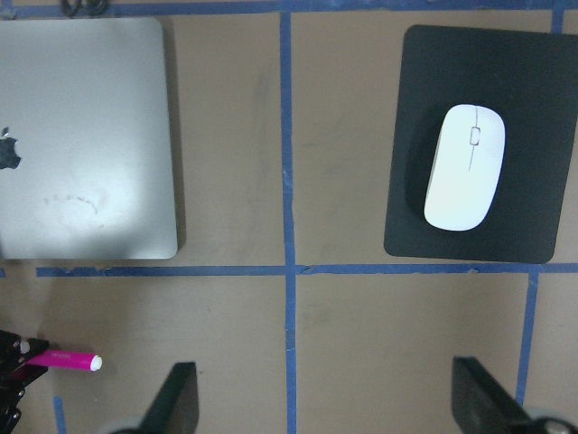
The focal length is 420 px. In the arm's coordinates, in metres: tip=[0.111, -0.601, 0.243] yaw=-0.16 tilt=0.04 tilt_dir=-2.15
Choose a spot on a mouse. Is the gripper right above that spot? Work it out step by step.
Mouse: at (466, 167)
Where the gripper would land: (308, 244)
Gap right in the picture ≈ 0.137 m
Gap up in the picture ≈ 0.072 m
Picture right, in the arm's axes = (cos(yaw), sin(yaw)) = (cos(-0.16), sin(-0.16)) = (0.987, -0.159)
Picture up, in the arm's axes = (-sin(yaw), cos(yaw)) = (0.159, 0.987)
Move = gap right × picture right + gap up × picture up = 0.137 × (0.987, -0.159) + 0.072 × (0.159, 0.987) = (0.147, 0.049) m
Goal = tip + move = (0.111, -0.601) + (0.147, 0.049) = (0.258, -0.552) m
Distance to move = √(0.147² + 0.049²) = 0.155 m
Lined up (within 0.02 m)? 0.155 ≥ 0.02, so no
